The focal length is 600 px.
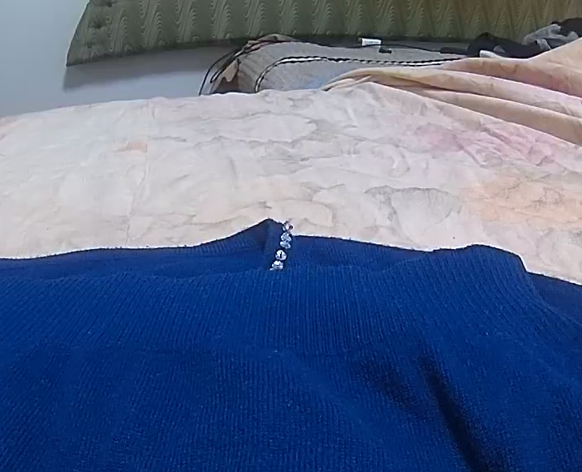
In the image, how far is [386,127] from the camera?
48.2 cm

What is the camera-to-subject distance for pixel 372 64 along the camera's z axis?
108.9 centimetres

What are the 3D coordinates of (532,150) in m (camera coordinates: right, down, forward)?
(0.177, -0.069, 0.424)

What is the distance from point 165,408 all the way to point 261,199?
0.633 ft

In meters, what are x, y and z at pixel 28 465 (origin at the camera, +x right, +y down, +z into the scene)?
(-0.071, 0.058, 0.141)

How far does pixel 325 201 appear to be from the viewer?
13.06 inches

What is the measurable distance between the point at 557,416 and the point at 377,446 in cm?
5.3

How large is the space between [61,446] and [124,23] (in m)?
1.303

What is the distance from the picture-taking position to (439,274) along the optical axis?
0.229 meters

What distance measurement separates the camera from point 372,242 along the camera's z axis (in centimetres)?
28.5

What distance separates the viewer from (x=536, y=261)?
263 millimetres

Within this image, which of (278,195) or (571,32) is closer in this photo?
(278,195)

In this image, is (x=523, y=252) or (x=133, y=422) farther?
(x=523, y=252)

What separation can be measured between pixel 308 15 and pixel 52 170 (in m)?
1.072

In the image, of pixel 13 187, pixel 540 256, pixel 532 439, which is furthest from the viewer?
pixel 13 187

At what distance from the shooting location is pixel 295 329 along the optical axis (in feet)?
0.619

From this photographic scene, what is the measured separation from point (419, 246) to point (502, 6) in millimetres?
1390

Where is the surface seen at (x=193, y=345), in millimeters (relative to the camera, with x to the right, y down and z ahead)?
(-30, 33, 180)

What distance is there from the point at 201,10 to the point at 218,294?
123.9 centimetres

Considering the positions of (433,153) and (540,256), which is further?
(433,153)

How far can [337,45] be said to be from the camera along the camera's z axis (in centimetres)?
137.6

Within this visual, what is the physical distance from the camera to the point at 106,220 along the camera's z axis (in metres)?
0.323

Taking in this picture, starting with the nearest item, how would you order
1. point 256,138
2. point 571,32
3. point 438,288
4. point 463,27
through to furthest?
point 438,288 → point 256,138 → point 571,32 → point 463,27
